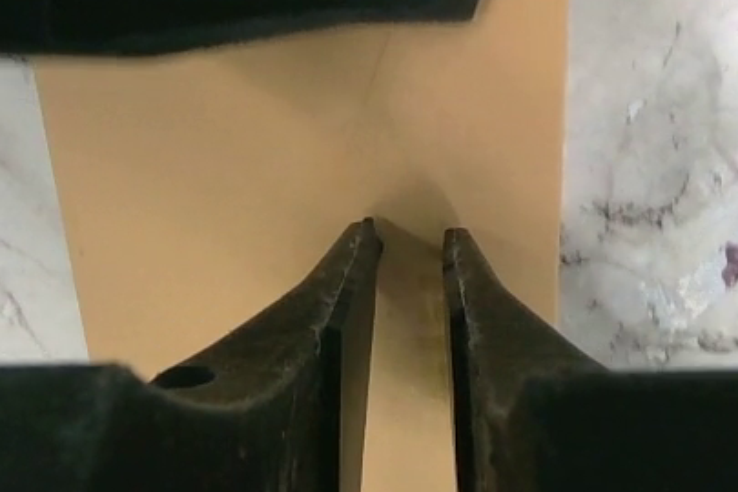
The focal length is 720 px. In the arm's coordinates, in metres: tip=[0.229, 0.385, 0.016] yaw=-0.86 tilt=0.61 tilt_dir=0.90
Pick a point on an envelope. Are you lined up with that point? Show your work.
Envelope: at (212, 170)
Going straight down, the gripper lands at: (417, 241)
Error right in the image ≈ -0.044 m
Error up in the image ≈ 0.016 m
Image right, in the arm's axes = (cos(yaw), sin(yaw)) = (cos(-0.86), sin(-0.86)) = (0.652, -0.758)
Image up, in the arm's axes = (-sin(yaw), cos(yaw)) = (0.758, 0.652)
Move = error right × image right + error up × image up = -0.044 × (0.652, -0.758) + 0.016 × (0.758, 0.652) = (-0.017, 0.044) m
New position = tip + move = (0.229, 0.385) + (-0.017, 0.044) = (0.212, 0.429) m
Distance to move = √((-0.017)² + 0.044²) = 0.047 m
Lined up (within 0.02 m)? 0.047 ≥ 0.02, so no
